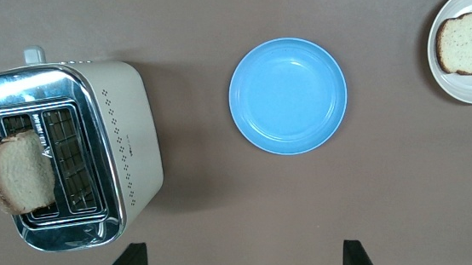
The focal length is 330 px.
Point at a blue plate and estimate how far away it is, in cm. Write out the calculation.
Position in the image: (287, 85)
Edges: (229, 96), (346, 96)
Size in pixels = 346 − 229 = 117 px
Actual size ≈ 19.9 cm
Distance = focal length × actual size ÷ size in pixels = 330 × 19.9 ÷ 117 = 56.1 cm
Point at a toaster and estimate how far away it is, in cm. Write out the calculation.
Position in the image: (87, 108)
Edges: (57, 63), (101, 243)
Size in pixels = √((101 − 57)² + (243 − 63)²) = 185 px
Actual size ≈ 24.3 cm
Distance = focal length × actual size ÷ size in pixels = 330 × 24.3 ÷ 185 = 43.3 cm
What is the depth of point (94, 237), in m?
0.44
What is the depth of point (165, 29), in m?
0.56
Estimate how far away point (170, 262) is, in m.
0.65
